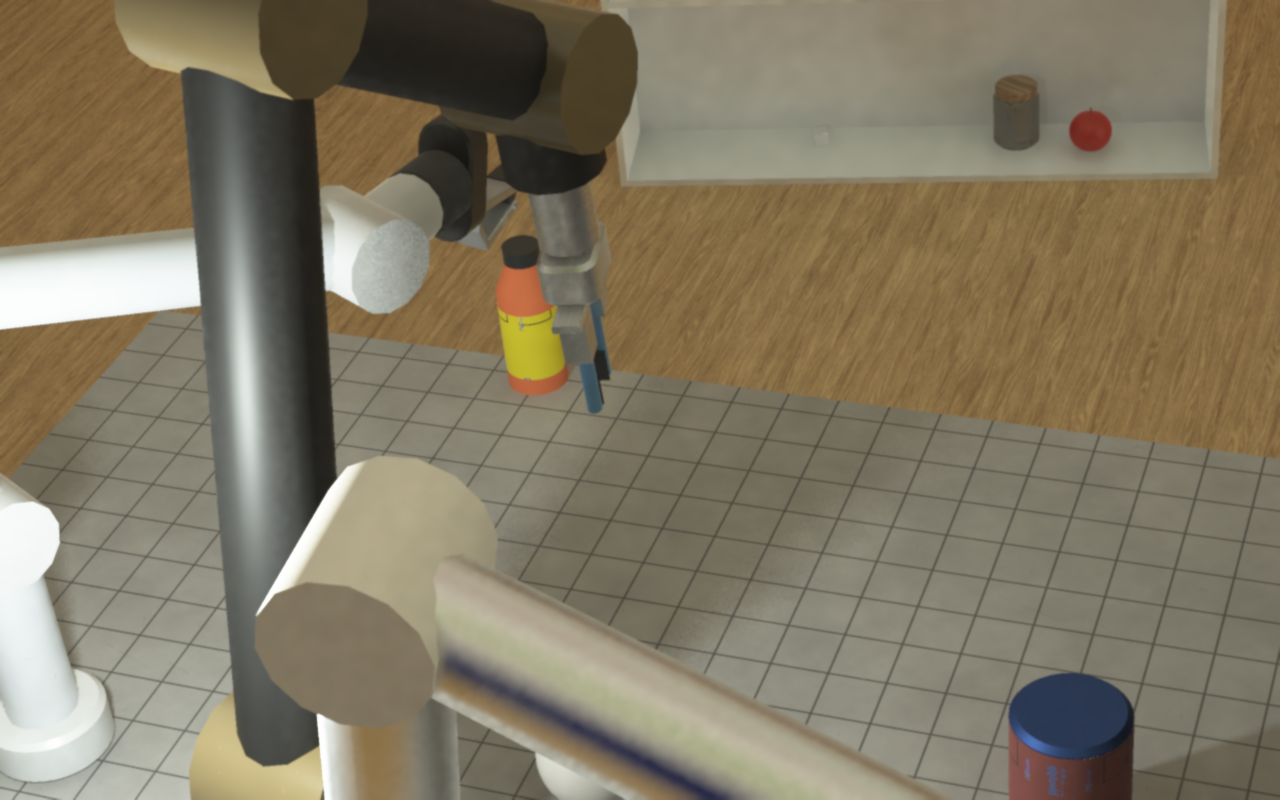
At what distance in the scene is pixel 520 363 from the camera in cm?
195.3

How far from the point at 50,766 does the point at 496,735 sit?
11.73 inches

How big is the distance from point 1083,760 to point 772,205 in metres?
2.214

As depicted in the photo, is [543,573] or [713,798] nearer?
[713,798]

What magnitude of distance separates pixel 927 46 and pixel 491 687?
2634mm

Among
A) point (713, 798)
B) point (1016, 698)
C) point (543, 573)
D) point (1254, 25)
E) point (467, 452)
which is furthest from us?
point (1254, 25)

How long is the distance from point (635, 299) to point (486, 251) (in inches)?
10.59

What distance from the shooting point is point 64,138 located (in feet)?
12.991

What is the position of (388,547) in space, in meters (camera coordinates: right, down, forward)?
(-0.118, 0.069, 1.148)

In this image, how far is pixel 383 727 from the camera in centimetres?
119.5

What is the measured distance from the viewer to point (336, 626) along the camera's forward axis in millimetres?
1140

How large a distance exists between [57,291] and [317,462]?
0.740ft

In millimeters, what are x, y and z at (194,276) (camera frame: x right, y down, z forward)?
(-273, -76, 1501)

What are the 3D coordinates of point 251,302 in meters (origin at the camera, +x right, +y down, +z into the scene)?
(-0.205, -0.051, 1.295)

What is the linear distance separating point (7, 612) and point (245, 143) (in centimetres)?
47.1

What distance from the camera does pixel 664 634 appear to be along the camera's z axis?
1714 millimetres

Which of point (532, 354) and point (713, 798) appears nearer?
point (713, 798)

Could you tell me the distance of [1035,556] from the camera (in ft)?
5.730

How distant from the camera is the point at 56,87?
4111mm

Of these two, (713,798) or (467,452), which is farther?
(467,452)

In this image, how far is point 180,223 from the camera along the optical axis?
3702mm

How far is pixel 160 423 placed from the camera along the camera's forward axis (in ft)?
6.508

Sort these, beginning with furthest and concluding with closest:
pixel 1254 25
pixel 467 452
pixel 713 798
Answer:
pixel 1254 25
pixel 467 452
pixel 713 798
